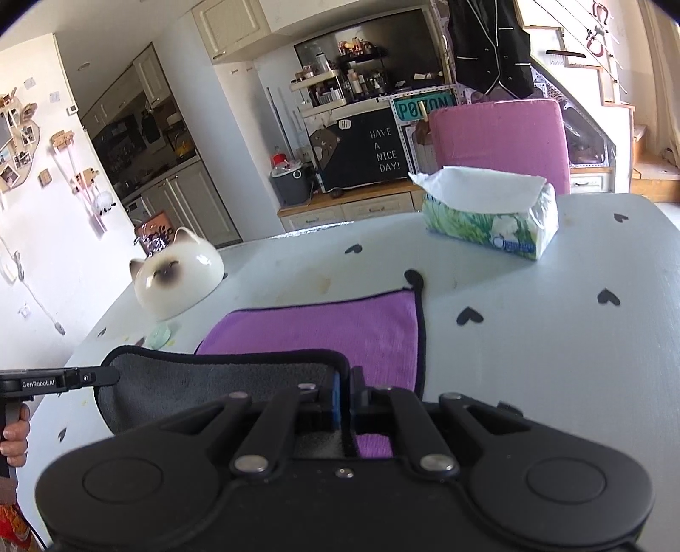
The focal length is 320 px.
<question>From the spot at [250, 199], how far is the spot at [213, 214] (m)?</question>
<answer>About 0.430 metres.</answer>
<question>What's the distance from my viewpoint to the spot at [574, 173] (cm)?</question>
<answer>About 150.6 centimetres.</answer>
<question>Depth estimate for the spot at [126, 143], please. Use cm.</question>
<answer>About 248.2 centimetres.</answer>
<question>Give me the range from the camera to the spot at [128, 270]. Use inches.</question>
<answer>About 45.5 inches.</answer>
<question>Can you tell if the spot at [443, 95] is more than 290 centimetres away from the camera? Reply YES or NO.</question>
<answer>NO.</answer>
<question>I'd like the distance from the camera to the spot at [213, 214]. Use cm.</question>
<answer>About 239.0 centimetres.</answer>
